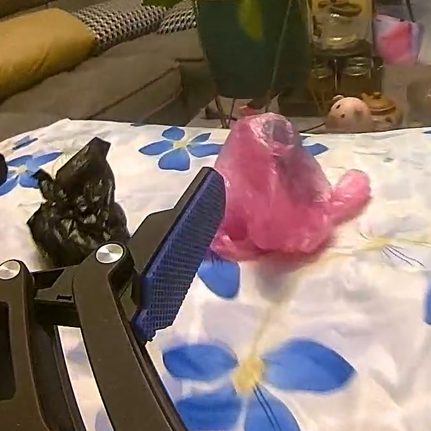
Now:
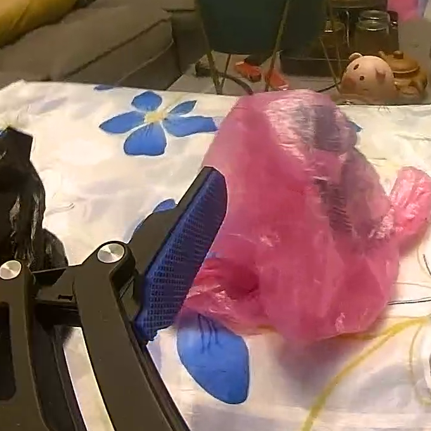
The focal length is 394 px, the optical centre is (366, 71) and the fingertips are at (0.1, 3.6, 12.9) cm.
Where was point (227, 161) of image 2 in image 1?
[226, 167]
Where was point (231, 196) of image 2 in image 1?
[229, 193]
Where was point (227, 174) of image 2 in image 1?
[226, 176]
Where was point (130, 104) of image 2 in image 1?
[161, 136]
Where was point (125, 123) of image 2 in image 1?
[159, 148]
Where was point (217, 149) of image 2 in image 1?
[220, 159]
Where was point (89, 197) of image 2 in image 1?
[135, 195]
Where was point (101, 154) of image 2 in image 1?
[141, 168]
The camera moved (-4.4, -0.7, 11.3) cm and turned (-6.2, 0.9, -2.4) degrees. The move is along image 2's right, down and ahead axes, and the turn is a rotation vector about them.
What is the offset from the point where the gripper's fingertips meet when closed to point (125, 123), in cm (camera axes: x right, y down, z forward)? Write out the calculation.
In image 1: (159, 148)
Lens distortion: too large to triangulate
Depth by eye: about 26.6 cm
Right of the camera: about -19.0 cm
Down from the camera: about 4.1 cm
Offset = (right, down, depth) - fingertips = (-19.0, 4.1, 26.6) - (0.1, 3.6, 12.9) = (-19.1, 0.5, 13.7) cm
Between the fingers? no
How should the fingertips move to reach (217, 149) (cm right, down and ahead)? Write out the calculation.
In image 1: (220, 159)
Lens distortion: too large to triangulate
Depth by eye: about 15.1 cm
Right of the camera: about -6.1 cm
Down from the camera: about 3.2 cm
Offset = (right, down, depth) - fingertips = (-6.1, 3.2, 15.1) - (0.1, 3.6, 12.9) = (-6.2, -0.4, 2.2) cm
Between the fingers? no
